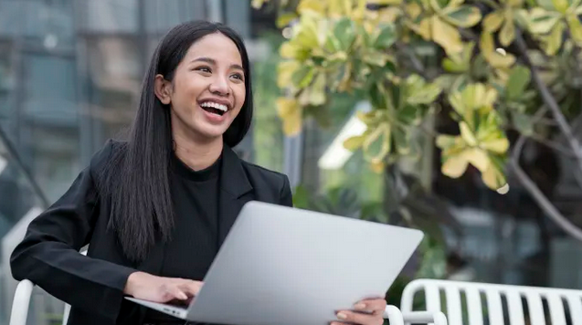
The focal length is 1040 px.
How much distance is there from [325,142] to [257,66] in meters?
0.45

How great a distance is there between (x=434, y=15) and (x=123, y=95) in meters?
1.21

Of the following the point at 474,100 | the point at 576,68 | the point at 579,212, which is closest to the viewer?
the point at 474,100

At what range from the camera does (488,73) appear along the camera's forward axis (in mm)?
3470

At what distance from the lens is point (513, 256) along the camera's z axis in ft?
15.4

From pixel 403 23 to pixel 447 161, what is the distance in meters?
0.57

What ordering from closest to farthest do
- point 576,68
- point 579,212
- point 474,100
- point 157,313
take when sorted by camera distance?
1. point 157,313
2. point 474,100
3. point 576,68
4. point 579,212

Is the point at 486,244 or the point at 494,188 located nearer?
the point at 494,188

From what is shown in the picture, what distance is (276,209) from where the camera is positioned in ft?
4.46

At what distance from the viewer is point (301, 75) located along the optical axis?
3328mm

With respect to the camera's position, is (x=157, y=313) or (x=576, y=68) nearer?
(x=157, y=313)

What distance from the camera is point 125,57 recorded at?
12.3ft

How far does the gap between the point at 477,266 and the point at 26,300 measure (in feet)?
10.5

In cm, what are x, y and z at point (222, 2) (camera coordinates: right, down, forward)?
(-27, -64, 417)

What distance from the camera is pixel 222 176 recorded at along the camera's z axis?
1.85 meters

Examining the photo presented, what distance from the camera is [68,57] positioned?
142 inches

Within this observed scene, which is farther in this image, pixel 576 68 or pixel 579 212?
pixel 579 212

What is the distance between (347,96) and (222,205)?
2430 millimetres

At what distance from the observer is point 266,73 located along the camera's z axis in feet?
13.5

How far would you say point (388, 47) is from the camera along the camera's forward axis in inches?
131

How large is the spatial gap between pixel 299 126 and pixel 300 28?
0.44 m

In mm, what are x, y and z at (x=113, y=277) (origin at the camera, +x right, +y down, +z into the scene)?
(-278, 181, 1631)

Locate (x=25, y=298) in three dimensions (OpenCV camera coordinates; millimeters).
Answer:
(-430, 219, 1683)
